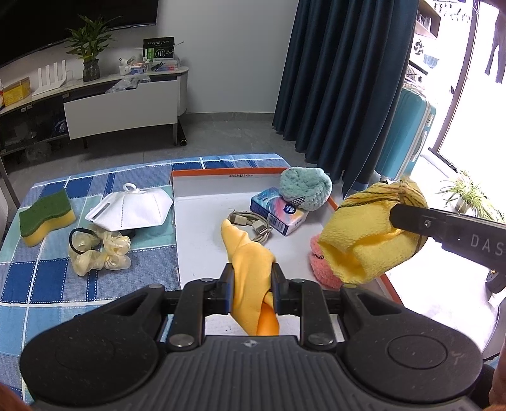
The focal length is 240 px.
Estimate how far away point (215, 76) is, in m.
1.393
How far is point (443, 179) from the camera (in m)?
1.674
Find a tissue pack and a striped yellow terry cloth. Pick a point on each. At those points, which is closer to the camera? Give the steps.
Tissue pack: at (283, 216), depth ~ 33.1 cm
Striped yellow terry cloth: at (359, 242), depth ~ 15.9 cm
Depths: 15.9 < 33.1
Closer to the camera: striped yellow terry cloth
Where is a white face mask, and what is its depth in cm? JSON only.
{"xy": [134, 207], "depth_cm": 28.1}
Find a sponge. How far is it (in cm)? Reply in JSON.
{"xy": [50, 213], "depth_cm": 26.3}
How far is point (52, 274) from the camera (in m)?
0.223
